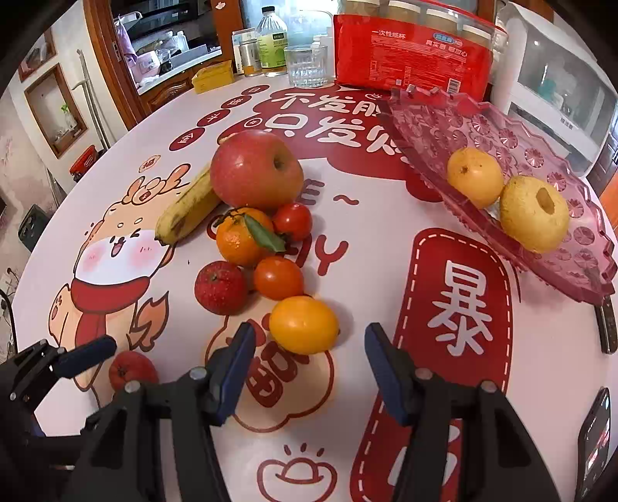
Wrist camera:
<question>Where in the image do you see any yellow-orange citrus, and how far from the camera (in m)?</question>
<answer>(304, 324), 0.115 m</answer>
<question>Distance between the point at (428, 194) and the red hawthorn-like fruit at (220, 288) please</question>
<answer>Taking depth into account, the point at (428, 194) and the red hawthorn-like fruit at (220, 288) are 0.190 m apart.</answer>
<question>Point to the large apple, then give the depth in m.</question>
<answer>(257, 170), 0.142 m</answer>
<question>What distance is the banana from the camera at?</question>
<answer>The banana sits 0.164 m from the camera.</answer>
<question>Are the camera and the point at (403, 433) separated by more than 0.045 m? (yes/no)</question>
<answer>yes</answer>
